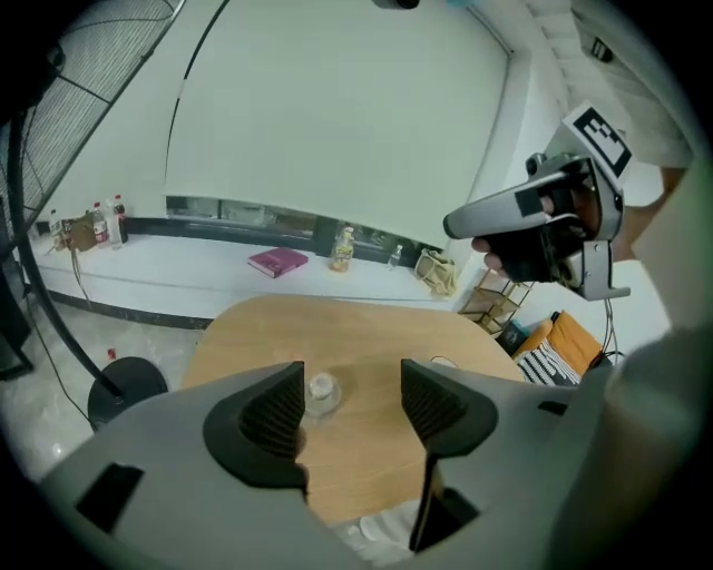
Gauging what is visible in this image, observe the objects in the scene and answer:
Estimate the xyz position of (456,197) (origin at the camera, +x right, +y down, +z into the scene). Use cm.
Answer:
(70.2, -59.9, 100.5)

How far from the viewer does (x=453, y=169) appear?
2.888 ft

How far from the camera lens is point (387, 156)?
727 millimetres

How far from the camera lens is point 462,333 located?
0.588 meters

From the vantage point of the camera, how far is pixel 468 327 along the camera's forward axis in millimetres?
641

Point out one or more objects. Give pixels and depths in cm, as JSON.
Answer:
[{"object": "container", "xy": [324, 393], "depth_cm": 19.7}, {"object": "table", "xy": [367, 333], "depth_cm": 44.9}]

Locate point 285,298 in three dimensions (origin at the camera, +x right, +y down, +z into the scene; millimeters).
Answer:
(-204, 47, 467)

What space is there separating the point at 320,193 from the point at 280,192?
0.184 metres

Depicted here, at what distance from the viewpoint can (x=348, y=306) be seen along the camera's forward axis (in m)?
0.528

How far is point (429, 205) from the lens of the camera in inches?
38.25

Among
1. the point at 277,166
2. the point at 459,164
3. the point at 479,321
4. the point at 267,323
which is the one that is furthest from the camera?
the point at 479,321

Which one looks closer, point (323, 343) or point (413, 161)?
point (323, 343)

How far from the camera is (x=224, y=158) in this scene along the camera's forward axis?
1.636 ft

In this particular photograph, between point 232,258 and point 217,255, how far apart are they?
8.1 centimetres

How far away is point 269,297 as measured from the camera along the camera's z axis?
0.446m

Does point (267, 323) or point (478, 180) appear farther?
point (478, 180)

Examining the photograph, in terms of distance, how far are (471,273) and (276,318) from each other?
1396 millimetres

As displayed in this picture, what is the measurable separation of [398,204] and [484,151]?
2.817 feet
